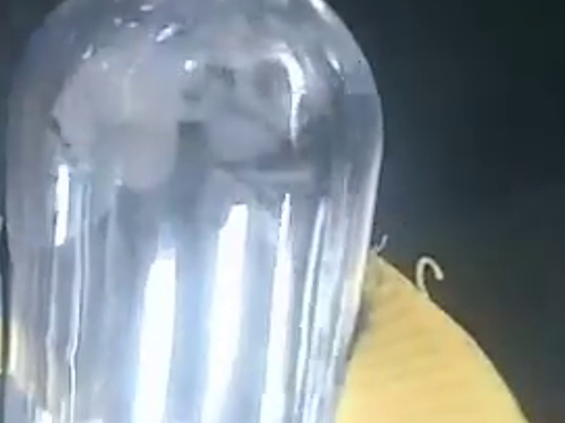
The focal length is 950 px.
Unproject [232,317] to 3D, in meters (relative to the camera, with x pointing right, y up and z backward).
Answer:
(-0.005, -0.011, -0.100)

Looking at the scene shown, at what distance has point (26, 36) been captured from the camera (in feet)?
0.503

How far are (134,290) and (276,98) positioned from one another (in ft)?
0.081

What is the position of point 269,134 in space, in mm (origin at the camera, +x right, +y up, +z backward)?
(-1, 8, -95)

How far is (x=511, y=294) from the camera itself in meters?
0.168

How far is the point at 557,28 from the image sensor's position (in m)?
0.150

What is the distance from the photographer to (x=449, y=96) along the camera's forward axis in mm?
155

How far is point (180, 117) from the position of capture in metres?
0.093

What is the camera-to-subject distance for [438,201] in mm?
162

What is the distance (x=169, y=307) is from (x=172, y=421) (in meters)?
0.013

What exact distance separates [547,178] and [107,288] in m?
0.086

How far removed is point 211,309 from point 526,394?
9.1 centimetres

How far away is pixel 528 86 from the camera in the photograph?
154 millimetres

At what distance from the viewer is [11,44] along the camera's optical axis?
0.154m

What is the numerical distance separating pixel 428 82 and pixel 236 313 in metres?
0.068

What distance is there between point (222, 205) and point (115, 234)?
0.011 meters

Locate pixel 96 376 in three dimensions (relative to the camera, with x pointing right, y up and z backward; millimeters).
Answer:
(-20, -18, -102)

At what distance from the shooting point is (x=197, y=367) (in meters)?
0.101
